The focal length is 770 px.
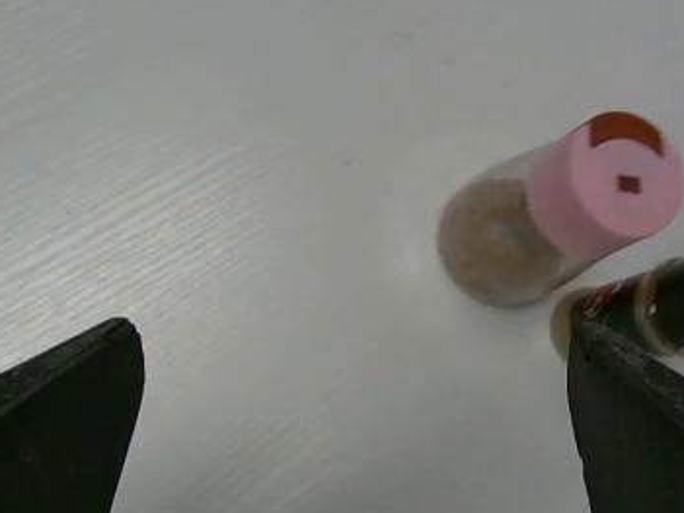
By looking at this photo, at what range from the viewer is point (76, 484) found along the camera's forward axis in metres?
0.122

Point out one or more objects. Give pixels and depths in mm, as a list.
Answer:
- pink-capped bottle [589,196]: 256 mm

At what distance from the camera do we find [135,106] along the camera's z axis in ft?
1.091

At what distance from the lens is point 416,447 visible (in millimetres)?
332

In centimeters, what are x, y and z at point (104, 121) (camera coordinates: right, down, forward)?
(-10.0, -5.7, 32.8)

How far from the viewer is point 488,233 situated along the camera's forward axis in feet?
1.037

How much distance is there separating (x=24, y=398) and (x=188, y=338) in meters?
0.215

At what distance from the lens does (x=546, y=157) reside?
27.7cm

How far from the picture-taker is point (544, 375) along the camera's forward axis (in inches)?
13.97

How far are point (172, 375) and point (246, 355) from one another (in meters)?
0.031

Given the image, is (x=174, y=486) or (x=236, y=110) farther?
(x=236, y=110)

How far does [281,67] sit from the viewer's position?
35.3 cm

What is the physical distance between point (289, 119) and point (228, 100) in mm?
28

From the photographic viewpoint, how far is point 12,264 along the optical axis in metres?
0.307

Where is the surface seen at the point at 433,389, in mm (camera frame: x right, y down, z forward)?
(41, 59, 340)

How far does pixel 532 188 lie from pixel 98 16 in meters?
0.201

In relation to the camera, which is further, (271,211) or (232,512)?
(271,211)

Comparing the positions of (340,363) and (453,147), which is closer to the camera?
(340,363)
